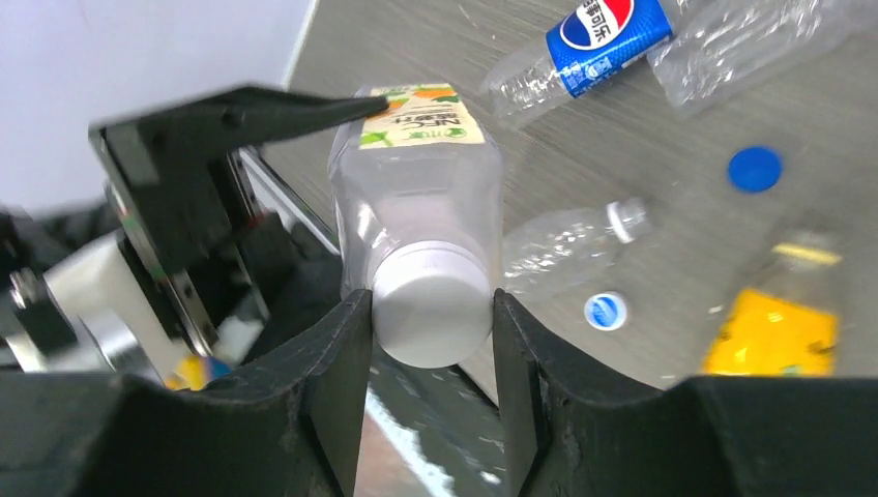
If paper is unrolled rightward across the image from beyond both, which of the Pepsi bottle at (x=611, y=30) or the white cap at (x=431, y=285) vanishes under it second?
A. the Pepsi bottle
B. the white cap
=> A
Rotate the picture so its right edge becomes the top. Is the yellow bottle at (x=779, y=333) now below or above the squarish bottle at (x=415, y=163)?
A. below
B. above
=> B
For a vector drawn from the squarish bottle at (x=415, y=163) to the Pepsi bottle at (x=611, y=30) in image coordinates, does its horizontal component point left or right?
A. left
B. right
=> B
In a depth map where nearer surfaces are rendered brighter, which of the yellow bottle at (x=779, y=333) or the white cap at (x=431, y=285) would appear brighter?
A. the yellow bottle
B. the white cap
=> B
